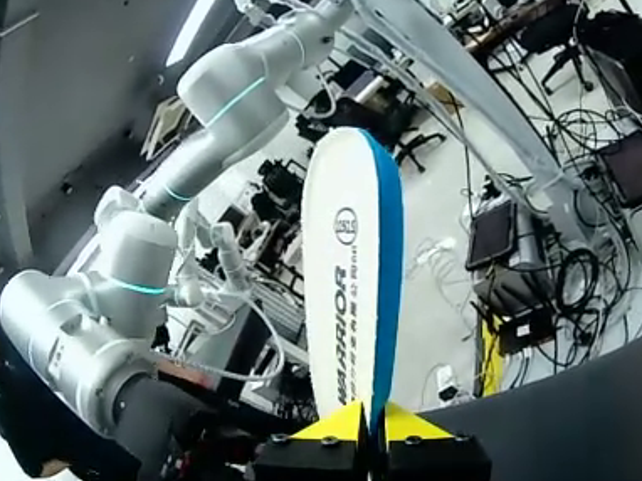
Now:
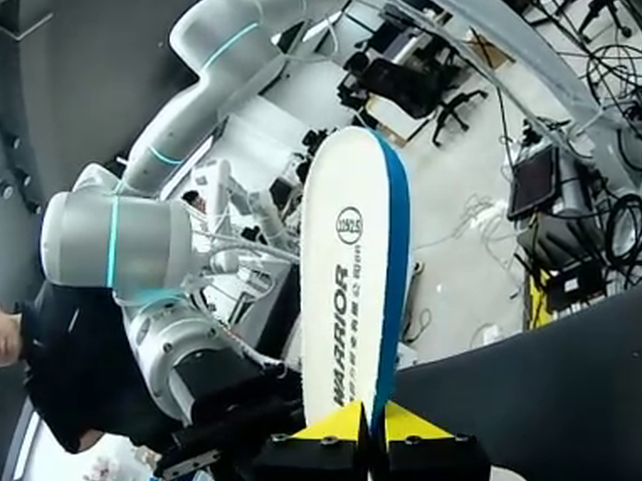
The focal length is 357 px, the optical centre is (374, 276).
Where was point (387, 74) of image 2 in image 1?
[349, 112]
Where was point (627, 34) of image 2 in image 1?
[589, 88]
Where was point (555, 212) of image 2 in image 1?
[511, 265]
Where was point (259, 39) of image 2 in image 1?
[265, 94]
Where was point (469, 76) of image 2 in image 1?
[428, 117]
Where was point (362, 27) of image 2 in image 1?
[327, 60]
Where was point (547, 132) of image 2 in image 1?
[506, 187]
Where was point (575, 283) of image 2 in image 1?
[527, 328]
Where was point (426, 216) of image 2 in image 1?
hidden
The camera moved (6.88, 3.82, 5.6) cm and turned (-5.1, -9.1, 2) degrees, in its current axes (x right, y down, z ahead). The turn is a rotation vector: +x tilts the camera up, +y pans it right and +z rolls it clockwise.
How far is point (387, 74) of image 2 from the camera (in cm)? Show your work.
Match in image 1: (349, 112)
Lens distortion: too large to triangulate
Estimated depth ≈ 254.2 cm
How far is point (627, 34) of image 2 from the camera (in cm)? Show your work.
Match in image 1: (589, 88)
Lens distortion: too large to triangulate
Estimated depth ≈ 131.2 cm
